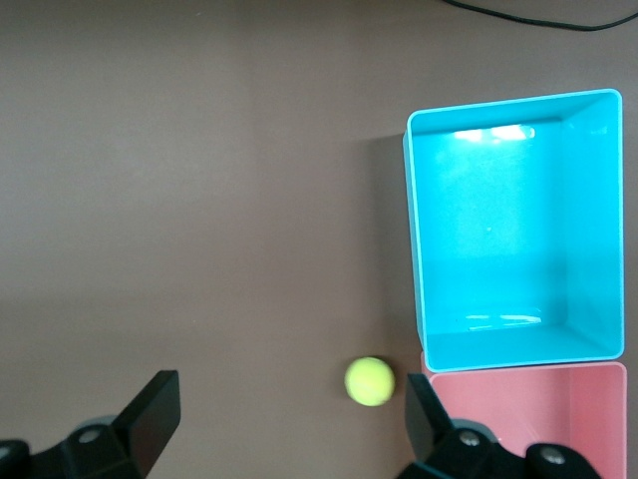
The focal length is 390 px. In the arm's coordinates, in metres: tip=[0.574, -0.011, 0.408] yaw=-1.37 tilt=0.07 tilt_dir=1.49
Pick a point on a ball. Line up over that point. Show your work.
Ball: at (371, 380)
Going straight down, the gripper lands at: (330, 255)
Gap right in the image: about 0.057 m
Gap up in the image: about -0.175 m
Image right, in the arm's axes = (cos(yaw), sin(yaw)) = (cos(-1.37), sin(-1.37)) = (0.199, -0.980)
Image up, in the arm's axes = (-sin(yaw), cos(yaw)) = (0.980, 0.199)
Move = gap right * image right + gap up * image up = 0.057 * (0.199, -0.980) + (-0.175) * (0.980, 0.199) = (-0.160, -0.091) m
Target = tip + move = (0.574, -0.011) + (-0.160, -0.091) = (0.414, -0.102) m
Length of the move = sqrt((-0.160)^2 + (-0.091)^2) = 0.184 m
Lined up before moving (within 0.02 m)? 0.184 >= 0.02, so no
